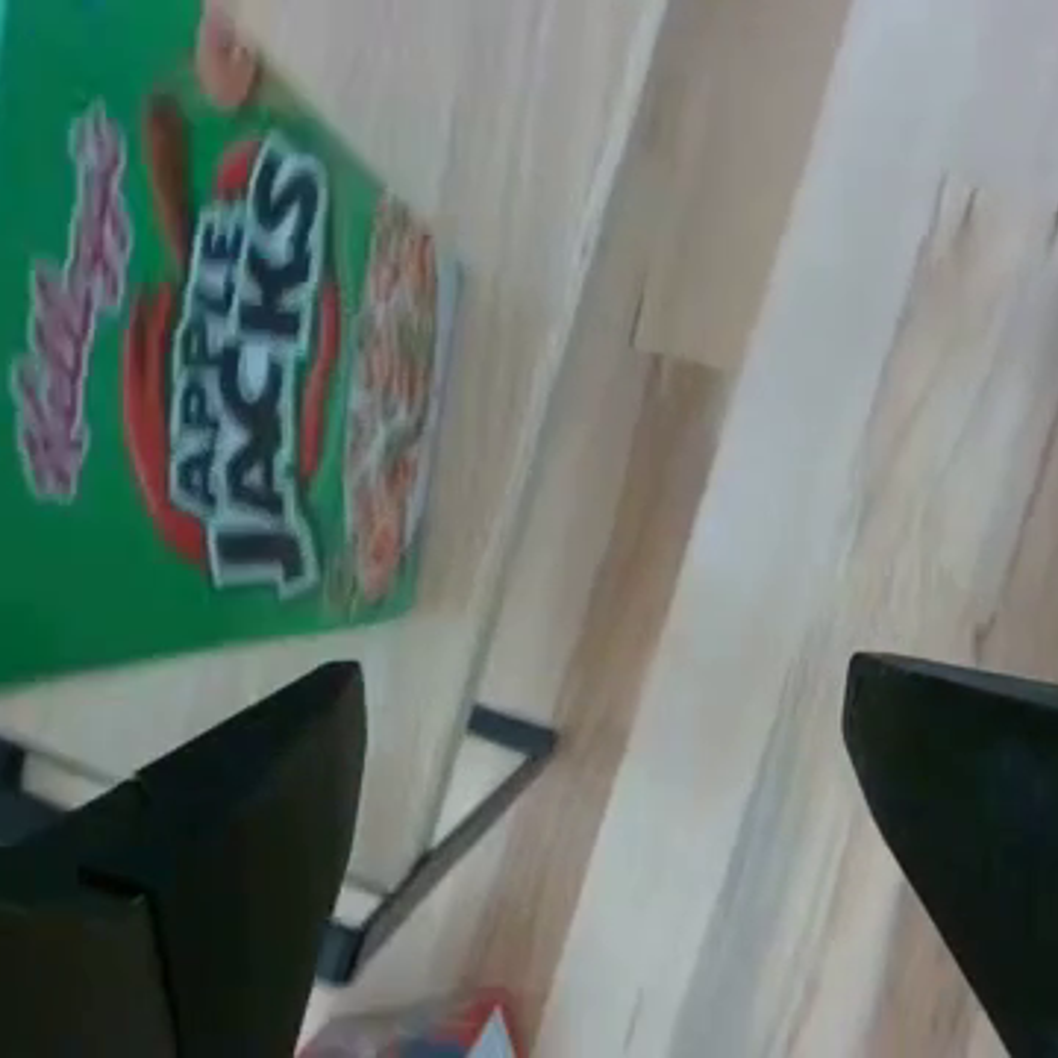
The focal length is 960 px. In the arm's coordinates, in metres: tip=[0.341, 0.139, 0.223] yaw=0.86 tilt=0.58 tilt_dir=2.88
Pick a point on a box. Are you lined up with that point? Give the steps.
Box: pixel (7, 392)
Where the gripper would land: (727, 701)
Error right in the picture ≈ -0.045 m
Error up in the picture ≈ 0.028 m
Picture right, in the arm's axes = (cos(yaw), sin(yaw)) = (cos(0.86), sin(0.86)) = (0.652, 0.758)
Picture up, in the arm's axes = (-sin(yaw), cos(yaw)) = (-0.758, 0.652)
Move = error right * picture right + error up * picture up = -0.045 * (0.652, 0.758) + 0.028 * (-0.758, 0.652) = (-0.051, -0.016) m
Target = tip + move = (0.341, 0.139) + (-0.051, -0.016) = (0.290, 0.123) m
Distance to move = sqrt((-0.051)^2 + (-0.016)^2) = 0.053 m
Lined up (within 0.02 m)? 0.053 >= 0.02, so no
